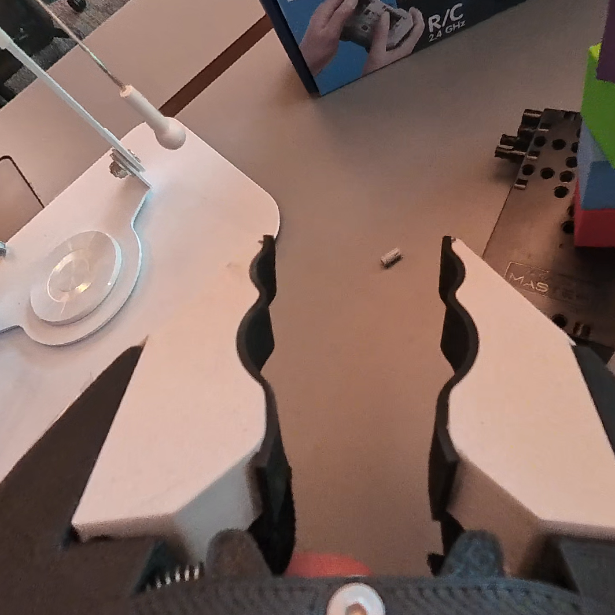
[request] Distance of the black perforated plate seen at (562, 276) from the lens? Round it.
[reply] 17 cm.
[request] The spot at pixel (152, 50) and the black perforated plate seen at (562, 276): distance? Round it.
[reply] 37 cm.
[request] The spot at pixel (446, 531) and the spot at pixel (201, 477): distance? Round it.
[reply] 14 cm.
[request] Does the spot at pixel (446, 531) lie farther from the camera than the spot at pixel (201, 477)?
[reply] Yep.
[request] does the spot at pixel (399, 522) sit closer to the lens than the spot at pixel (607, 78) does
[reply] Nope.
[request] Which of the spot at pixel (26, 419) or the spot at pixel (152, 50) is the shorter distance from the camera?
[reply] The spot at pixel (26, 419).
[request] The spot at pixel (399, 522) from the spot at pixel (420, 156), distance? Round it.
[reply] 18 cm.
